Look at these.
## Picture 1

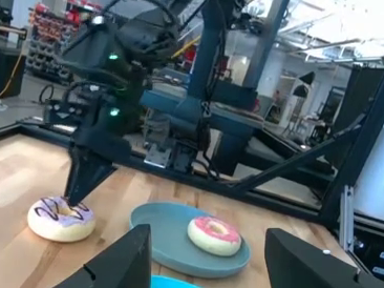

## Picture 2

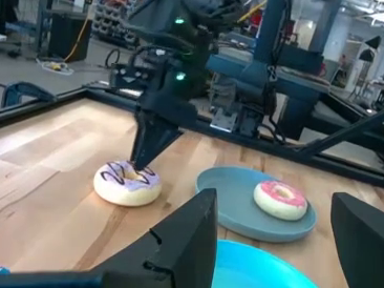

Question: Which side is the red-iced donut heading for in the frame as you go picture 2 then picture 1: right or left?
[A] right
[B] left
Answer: B

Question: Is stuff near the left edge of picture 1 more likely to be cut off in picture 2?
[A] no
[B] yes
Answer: A

